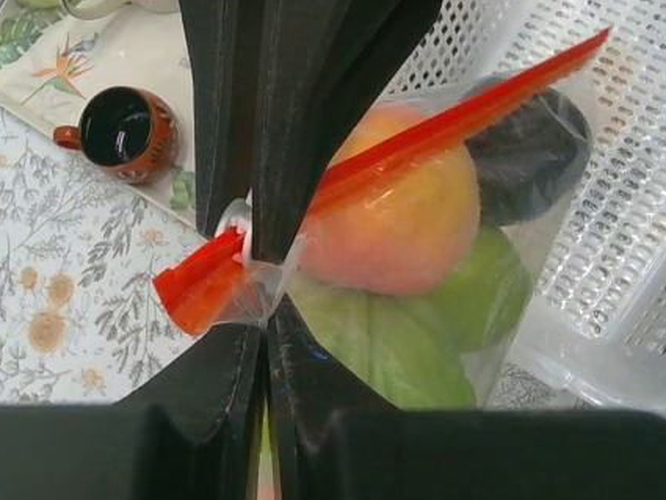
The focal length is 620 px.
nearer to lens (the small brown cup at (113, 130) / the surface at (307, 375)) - the surface at (307, 375)
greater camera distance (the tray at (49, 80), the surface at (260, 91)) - the tray at (49, 80)
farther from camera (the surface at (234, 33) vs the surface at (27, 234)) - the surface at (27, 234)
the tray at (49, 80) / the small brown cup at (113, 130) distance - 125 mm
